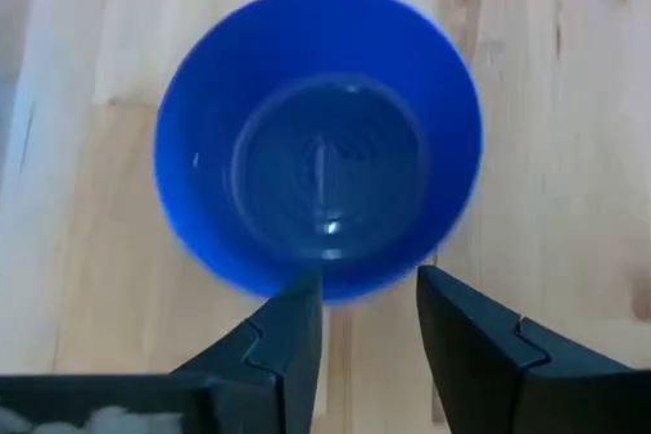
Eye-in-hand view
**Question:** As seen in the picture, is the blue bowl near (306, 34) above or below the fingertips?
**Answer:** above

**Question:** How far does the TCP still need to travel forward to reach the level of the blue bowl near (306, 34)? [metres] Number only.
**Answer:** 0.09

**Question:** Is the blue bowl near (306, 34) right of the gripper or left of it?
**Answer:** left

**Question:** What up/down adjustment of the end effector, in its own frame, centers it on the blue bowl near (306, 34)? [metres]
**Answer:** 0.07 up

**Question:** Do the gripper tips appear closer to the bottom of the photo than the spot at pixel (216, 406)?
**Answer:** no

